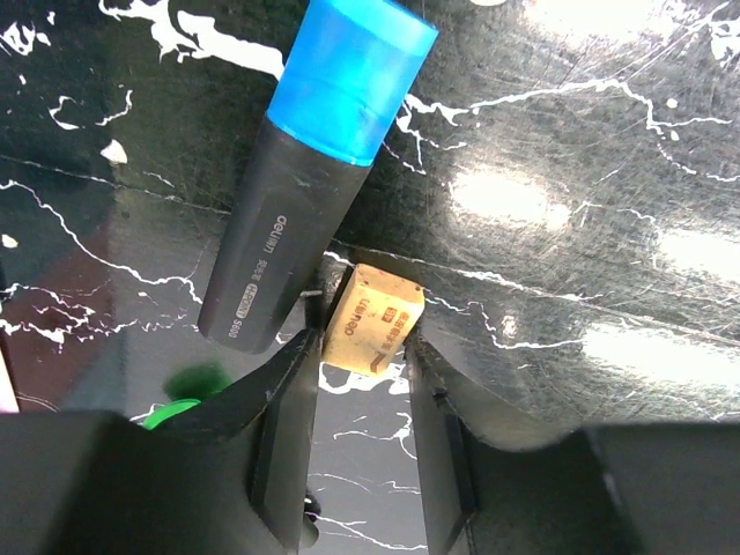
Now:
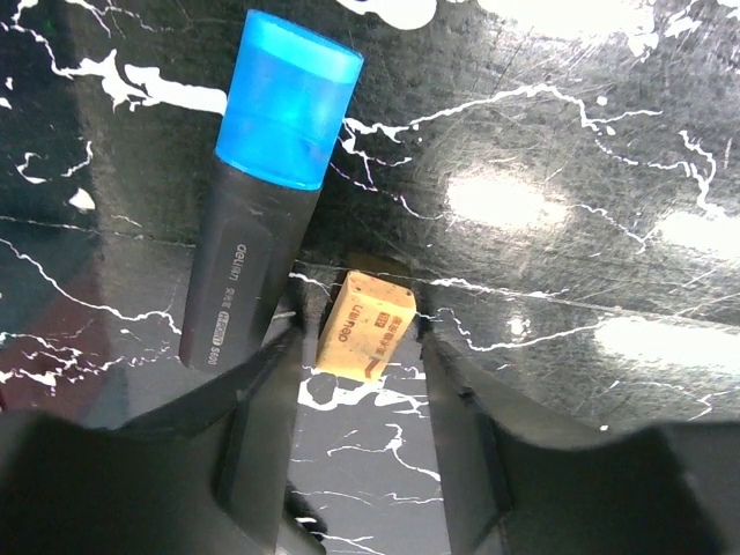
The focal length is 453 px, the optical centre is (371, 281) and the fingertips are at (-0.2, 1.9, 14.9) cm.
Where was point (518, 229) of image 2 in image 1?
[563, 229]
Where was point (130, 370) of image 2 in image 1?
[142, 335]
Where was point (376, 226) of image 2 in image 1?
[418, 210]
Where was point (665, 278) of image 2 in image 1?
[701, 292]
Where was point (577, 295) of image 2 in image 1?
[610, 301]
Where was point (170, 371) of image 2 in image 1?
[184, 340]
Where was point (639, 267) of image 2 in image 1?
[678, 279]
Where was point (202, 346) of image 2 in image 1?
[225, 317]
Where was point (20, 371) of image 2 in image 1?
[28, 325]
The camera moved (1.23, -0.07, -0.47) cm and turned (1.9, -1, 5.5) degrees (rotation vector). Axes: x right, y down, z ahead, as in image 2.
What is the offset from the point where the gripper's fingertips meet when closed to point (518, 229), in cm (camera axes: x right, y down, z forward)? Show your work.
Match in image 1: (563, 229)
Lens distortion: small
With the camera's turn undone = (563, 229) rotated by (-1.9, 1, -5.5) degrees = (566, 225)
Parallax in x = 566 - 518 = 48 px
Pixels from centre = 566 - 371 = 195 px
Depth = (focal length * move right - pixels from centre * move ahead) / parallax = (453 * 1.23 - 195 * (-0.47)) / 48 = (557.19 - (-91.65)) / 48 = 648.84 / 48 = 13.5 cm
Right of the camera = (x - centre x) * depth / focal length = (518 - 371) * 13.5 / 453 = 4.4 cm
Down from the camera = (y - centre y) * depth / focal length = (229 - 281) * 13.5 / 453 = -1.5 cm
From the fingertips = (right, down, depth) - fingertips = (4.4, -1.5, 13.5) - (-0.2, 1.9, 14.9) = (4.6, -3.4, -1.4) cm
Would closing now pinch that exact spot? no
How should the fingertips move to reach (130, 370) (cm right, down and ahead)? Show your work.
Match in image 1: (142, 335)
Lens distortion: small
With the camera's turn undone = (142, 335) rotated by (-1.9, 1, -5.5) degrees = (158, 371)
Parallax in x = 158 - 130 = 28 px
Pixels from centre = 158 - 371 = -213 px
Depth = (focal length * move right - pixels from centre * move ahead) / parallax = (453 * 1.23 - (-213) * (-0.47)) / 28 = (557.19 - 100.11) / 28 = 457.08 / 28 = 16.3 cm
Right of the camera = (x - centre x) * depth / focal length = (130 - 371) * 16.3 / 453 = -8.7 cm
Down from the camera = (y - centre y) * depth / focal length = (370 - 281) * 16.3 / 453 = 3.2 cm
From the fingertips = (right, down, depth) - fingertips = (-8.7, 3.2, 16.3) - (-0.2, 1.9, 14.9) = (-8.5, 1.3, 1.4) cm
Would closing now pinch that exact spot? no
